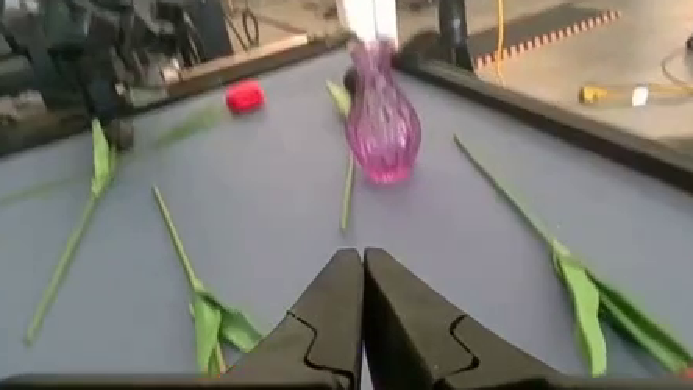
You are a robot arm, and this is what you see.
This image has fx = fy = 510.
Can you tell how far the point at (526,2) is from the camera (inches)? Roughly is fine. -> Depth: 158 inches.
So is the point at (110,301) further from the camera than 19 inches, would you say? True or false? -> False
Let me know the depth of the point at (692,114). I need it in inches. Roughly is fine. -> Roughly 84 inches.
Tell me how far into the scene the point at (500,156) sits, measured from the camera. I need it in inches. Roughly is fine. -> About 16 inches from the camera.
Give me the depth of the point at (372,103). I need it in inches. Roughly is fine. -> Roughly 15 inches.
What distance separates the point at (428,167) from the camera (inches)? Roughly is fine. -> About 17 inches.
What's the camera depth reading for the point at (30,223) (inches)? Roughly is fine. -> That's 18 inches.
